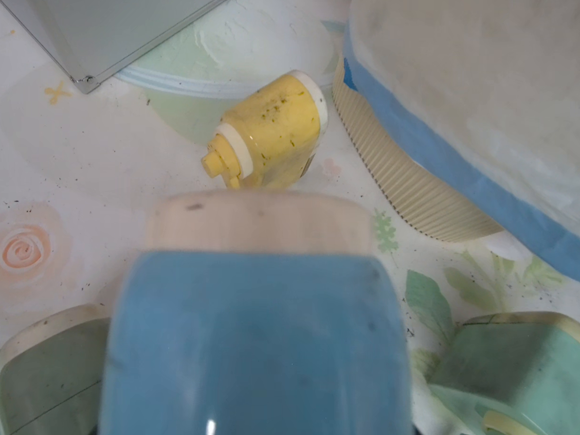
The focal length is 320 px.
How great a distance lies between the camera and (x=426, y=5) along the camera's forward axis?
0.16 metres

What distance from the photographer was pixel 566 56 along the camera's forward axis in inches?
4.96

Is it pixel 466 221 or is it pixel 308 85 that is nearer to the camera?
pixel 308 85

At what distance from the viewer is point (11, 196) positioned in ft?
0.76

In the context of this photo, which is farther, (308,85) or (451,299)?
(451,299)

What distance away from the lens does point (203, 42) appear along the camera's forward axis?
311mm

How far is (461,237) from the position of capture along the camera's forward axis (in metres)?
0.27

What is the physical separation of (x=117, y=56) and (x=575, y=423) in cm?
38.6

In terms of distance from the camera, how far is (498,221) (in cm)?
19.0

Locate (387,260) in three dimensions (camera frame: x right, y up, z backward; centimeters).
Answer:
(7.8, -3.3, -27.3)

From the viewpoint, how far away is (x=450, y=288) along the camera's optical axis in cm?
27.5

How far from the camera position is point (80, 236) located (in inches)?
9.11

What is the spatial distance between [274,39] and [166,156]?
165 mm

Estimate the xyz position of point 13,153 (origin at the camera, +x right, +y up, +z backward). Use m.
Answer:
(-0.231, 0.050, -0.241)

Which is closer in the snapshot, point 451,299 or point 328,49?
point 451,299

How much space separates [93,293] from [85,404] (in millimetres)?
108

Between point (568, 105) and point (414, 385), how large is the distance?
0.627ft
